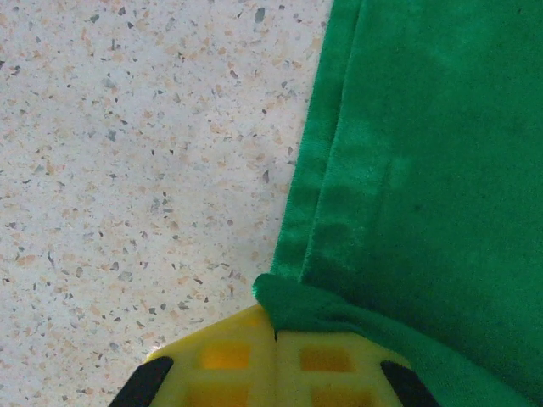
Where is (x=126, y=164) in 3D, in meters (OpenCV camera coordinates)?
(-0.054, -0.014, 0.123)

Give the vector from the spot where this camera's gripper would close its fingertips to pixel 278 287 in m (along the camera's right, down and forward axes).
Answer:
(0.001, -0.009, 0.004)

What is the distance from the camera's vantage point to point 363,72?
0.369 ft

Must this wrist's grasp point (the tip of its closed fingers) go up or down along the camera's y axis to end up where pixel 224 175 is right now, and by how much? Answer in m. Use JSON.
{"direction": "up", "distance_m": 0.044}

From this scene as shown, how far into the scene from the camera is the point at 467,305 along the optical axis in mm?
111

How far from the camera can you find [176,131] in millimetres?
120

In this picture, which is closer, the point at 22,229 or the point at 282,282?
the point at 282,282

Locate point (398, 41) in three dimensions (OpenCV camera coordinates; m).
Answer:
(0.043, -0.055, 0.111)

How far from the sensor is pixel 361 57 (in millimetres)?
112

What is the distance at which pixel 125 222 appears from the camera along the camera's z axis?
4.87 inches

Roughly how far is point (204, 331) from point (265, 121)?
0.07m

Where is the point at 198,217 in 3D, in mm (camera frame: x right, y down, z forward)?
(-27, 5, 121)

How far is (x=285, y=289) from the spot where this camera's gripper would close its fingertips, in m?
0.01

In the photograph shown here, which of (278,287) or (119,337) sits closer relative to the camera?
(278,287)

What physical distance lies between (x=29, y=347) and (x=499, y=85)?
0.20 meters

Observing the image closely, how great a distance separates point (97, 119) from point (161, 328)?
0.08 metres

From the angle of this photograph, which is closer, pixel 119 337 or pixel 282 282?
pixel 282 282

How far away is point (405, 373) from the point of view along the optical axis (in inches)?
2.31

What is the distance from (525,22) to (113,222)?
0.16m

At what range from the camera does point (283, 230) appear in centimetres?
11.8

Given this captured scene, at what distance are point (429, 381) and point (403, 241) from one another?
0.04 meters

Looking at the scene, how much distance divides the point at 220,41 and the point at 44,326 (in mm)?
129

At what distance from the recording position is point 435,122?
0.363 feet

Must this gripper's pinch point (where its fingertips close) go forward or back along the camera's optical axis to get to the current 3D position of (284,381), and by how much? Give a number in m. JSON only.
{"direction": "back", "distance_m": 0.037}

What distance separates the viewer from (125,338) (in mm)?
126
